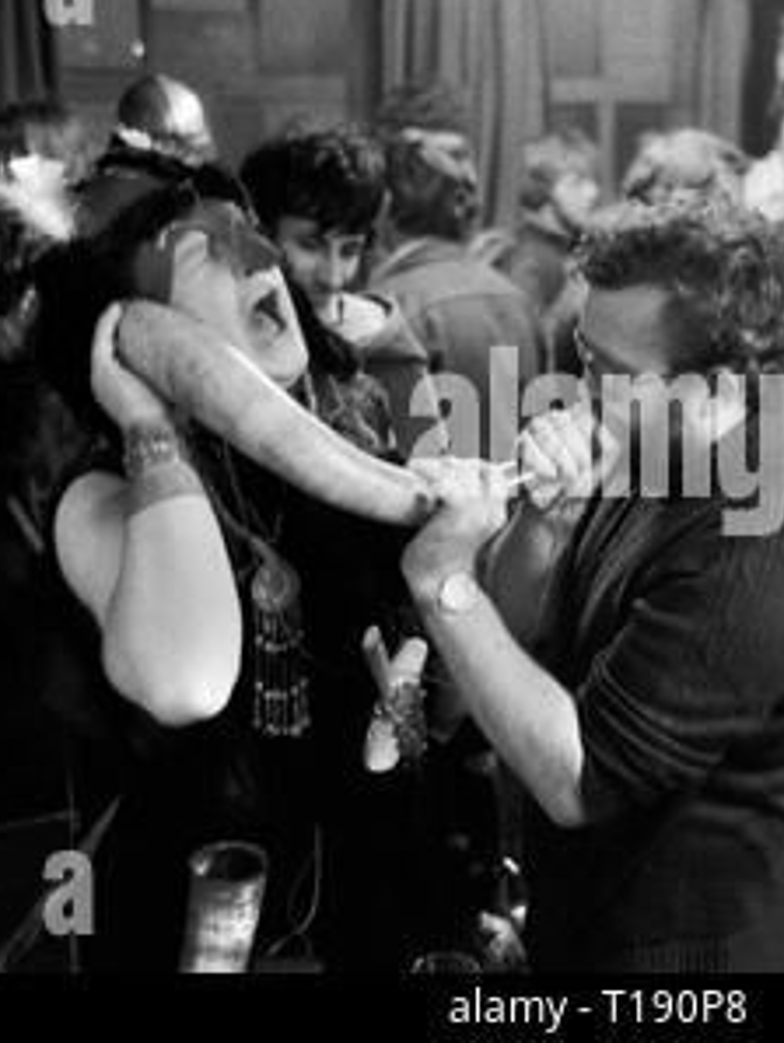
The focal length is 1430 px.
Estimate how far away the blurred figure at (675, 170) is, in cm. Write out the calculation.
Endpoints: (627, 167), (745, 166)
Actual size ≈ 21.7 cm
Size in the image = √((745 − 627)² + (167 − 166)²) = 118 px
Depth = focal length × actual size ÷ size in the image = 1430 × 21.7 ÷ 118 = 263.0 cm
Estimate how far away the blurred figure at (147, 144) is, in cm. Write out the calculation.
Endpoints: (76, 199), (211, 121)
Actual size ≈ 11.9 cm
Size in the image = √((211 − 76)² + (199 − 121)²) = 156 px
Depth = focal length × actual size ÷ size in the image = 1430 × 11.9 ÷ 156 = 109.1 cm
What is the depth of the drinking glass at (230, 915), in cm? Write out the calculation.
Endpoints: (230, 840), (219, 973)
Actual size ≈ 10.7 cm
Size in the image = √((230 − 219)² + (973 − 840)²) = 133 px
Depth = focal length × actual size ÷ size in the image = 1430 × 10.7 ÷ 133 = 115.0 cm
